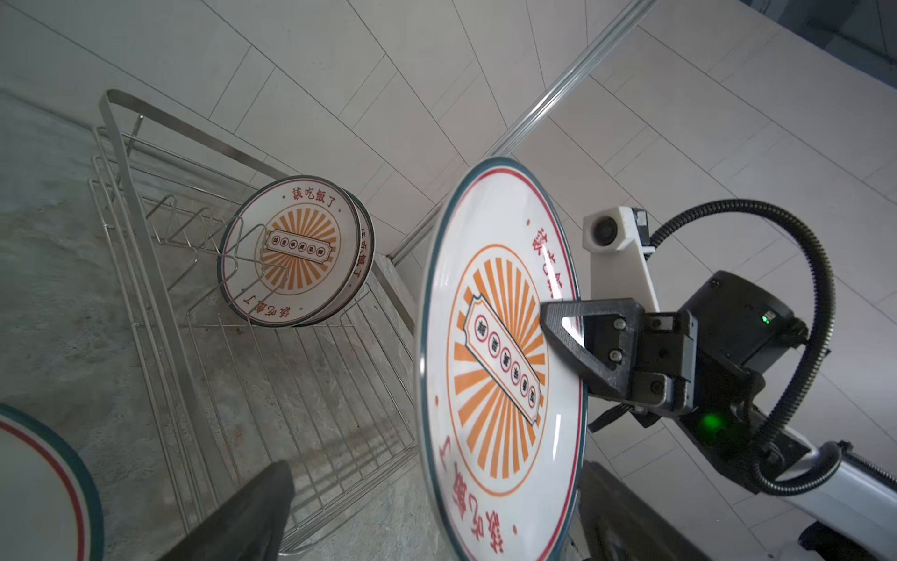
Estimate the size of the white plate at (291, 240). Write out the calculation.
Physical span ≈ 17.9 cm
Opposite edges: (240, 315), (337, 187)
Span in the image = √((337 - 240)² + (315 - 187)²) = 161 px
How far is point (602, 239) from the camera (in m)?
0.26
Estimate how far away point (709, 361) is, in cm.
25.9
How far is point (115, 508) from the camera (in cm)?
20.6
